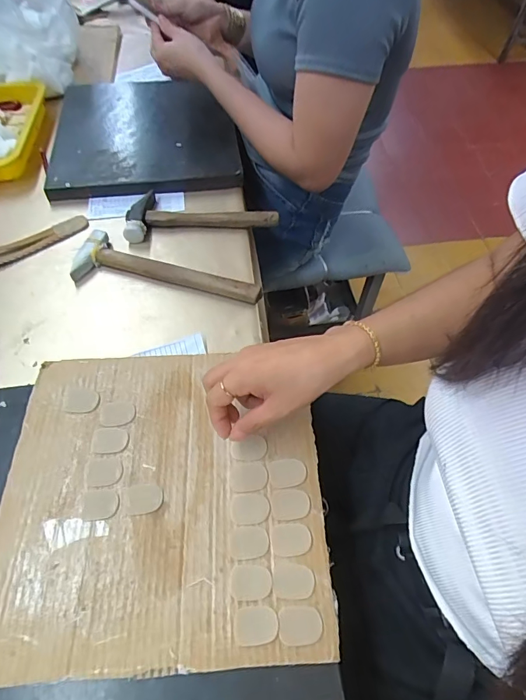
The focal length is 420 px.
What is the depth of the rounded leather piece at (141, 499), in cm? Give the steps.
Opposite edges: (127, 499), (163, 499)
Real size across the view: about 3.3 cm
Size in the image = 163 - 127 = 36 px
Depth = focal length * real size / size in the image = 420 * 3.3 / 36 = 38.5 cm
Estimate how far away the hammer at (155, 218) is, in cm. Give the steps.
Opposite edges: (122, 233), (278, 214)
Real size across the view: about 23.2 cm
Size in the image = sqrt((278 - 122)^2 + (233 - 214)^2) = 157 px
Depth = focal length * real size / size in the image = 420 * 23.2 / 157 = 62.1 cm
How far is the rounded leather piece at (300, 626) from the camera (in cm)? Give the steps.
Opposite edges: (279, 626), (322, 626)
Real size across the view: about 3.5 cm
Size in the image = 322 - 279 = 43 px
Depth = focal length * real size / size in the image = 420 * 3.5 / 43 = 34.2 cm
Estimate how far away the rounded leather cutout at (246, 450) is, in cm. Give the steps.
Opposite edges: (230, 448), (267, 448)
Real size across the view: about 3.6 cm
Size in the image = 267 - 230 = 37 px
Depth = focal length * real size / size in the image = 420 * 3.6 / 37 = 40.9 cm
